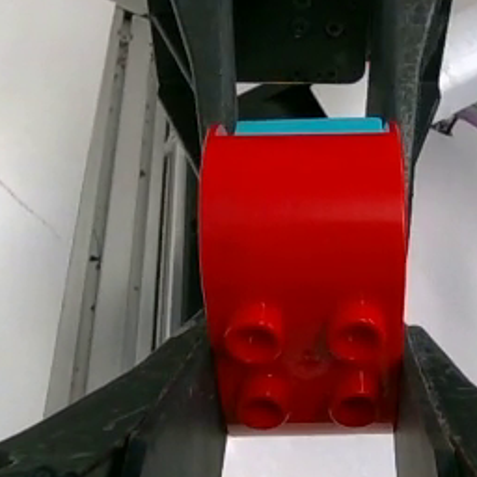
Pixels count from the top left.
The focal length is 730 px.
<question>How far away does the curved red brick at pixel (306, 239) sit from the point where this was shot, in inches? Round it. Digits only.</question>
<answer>4</answer>
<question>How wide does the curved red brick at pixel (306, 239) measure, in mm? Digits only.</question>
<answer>32</answer>
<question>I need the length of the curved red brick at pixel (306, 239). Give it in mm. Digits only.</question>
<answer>51</answer>
